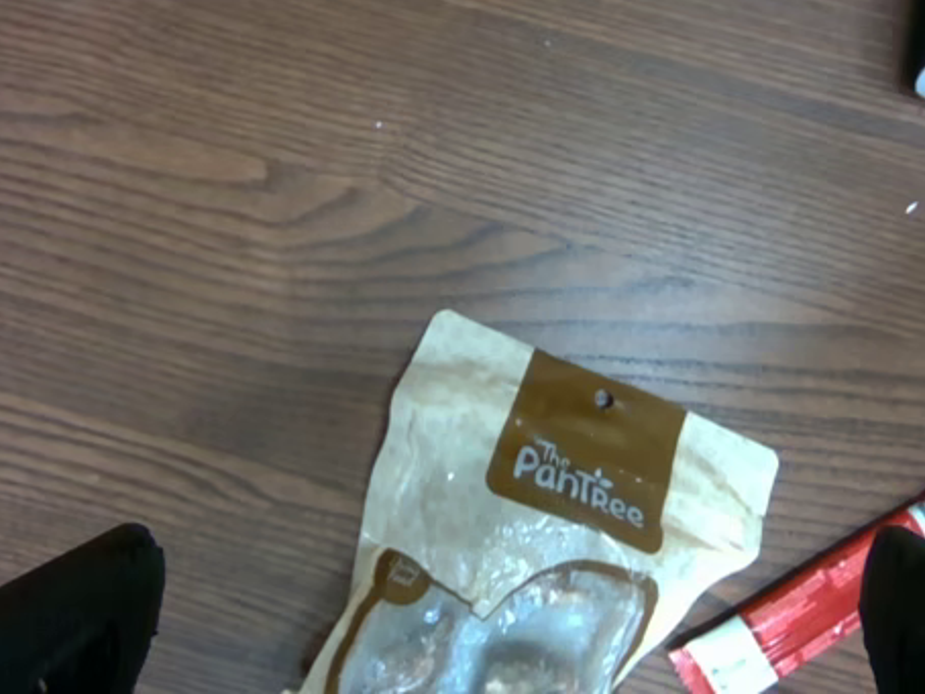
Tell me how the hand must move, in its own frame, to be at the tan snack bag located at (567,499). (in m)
0.024 meters right, 0.093 meters down, 0.123 meters forward
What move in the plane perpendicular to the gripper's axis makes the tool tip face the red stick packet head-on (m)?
0.117 meters right, 0.152 meters down
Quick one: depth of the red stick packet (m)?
0.267 meters
